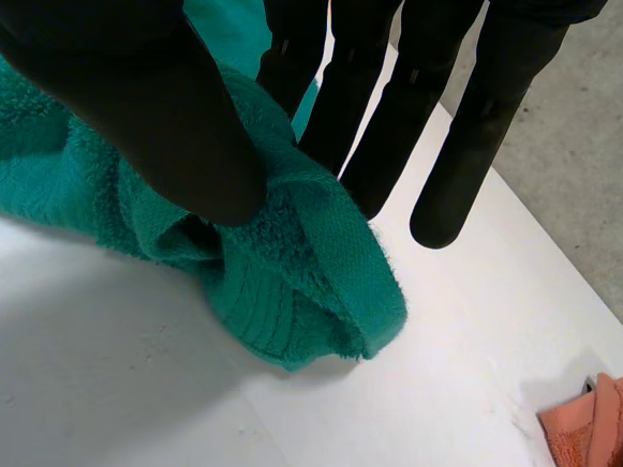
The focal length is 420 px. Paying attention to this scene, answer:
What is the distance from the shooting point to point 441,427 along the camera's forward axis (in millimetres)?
219

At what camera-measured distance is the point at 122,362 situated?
0.465 ft

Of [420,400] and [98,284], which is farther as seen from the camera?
[420,400]

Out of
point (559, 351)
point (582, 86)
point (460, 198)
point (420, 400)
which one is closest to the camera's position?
point (460, 198)

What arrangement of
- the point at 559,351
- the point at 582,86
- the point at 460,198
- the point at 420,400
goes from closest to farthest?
1. the point at 460,198
2. the point at 420,400
3. the point at 559,351
4. the point at 582,86

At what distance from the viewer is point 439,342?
0.858 feet

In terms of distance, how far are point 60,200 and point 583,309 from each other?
0.534 metres

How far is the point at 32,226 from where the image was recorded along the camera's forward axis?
0.147 meters

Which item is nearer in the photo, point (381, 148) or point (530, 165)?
point (381, 148)

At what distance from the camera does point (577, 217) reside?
560mm

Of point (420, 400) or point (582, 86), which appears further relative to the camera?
point (582, 86)

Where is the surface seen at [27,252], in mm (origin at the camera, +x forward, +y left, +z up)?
(141, 97, -6)

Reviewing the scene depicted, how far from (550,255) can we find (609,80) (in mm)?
219

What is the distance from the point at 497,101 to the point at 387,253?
0.177 meters

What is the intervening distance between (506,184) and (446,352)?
40.3 centimetres

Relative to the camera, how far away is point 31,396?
0.123m

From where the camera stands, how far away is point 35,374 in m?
0.126

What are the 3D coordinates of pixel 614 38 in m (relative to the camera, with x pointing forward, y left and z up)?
(0.495, -0.354, 0.229)

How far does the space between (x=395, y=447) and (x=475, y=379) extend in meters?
0.094

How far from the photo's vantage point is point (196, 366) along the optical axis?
0.155 metres

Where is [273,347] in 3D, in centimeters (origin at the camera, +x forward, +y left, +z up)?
(15.9, 1.4, -4.3)

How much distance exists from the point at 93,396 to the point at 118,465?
0.073ft

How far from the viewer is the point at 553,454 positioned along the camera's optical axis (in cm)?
26.0
